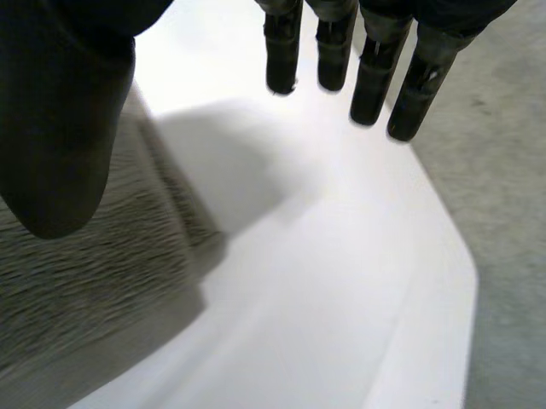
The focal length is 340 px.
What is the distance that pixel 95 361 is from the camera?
13.3 centimetres

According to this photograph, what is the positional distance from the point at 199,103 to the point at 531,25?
432 millimetres

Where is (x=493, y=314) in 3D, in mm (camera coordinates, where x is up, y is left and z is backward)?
(-191, -376, -560)

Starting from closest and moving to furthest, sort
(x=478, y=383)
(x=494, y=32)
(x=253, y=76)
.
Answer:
(x=253, y=76) → (x=494, y=32) → (x=478, y=383)

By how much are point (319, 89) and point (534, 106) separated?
29.5 centimetres

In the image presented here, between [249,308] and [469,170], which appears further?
[469,170]

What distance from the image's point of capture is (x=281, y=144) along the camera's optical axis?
0.277 metres

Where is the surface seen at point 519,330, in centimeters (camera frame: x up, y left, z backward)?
(-21.1, -40.9, -54.6)

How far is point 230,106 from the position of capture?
25.1cm

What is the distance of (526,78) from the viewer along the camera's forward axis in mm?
426

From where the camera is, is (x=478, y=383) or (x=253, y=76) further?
(x=478, y=383)

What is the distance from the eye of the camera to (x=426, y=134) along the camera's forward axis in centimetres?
51.4

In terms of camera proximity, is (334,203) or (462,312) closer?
(334,203)

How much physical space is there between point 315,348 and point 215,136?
0.156m

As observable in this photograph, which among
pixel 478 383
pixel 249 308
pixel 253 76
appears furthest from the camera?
pixel 478 383

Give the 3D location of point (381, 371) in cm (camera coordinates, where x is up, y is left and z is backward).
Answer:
(-13.7, -9.0, -26.8)

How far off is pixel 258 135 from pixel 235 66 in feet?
0.215

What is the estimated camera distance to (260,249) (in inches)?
8.46

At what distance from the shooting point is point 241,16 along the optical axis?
1.027ft

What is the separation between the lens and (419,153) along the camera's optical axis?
0.530 meters

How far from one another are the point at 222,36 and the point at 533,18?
387mm

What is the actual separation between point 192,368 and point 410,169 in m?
0.426

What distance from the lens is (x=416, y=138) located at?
0.523 meters
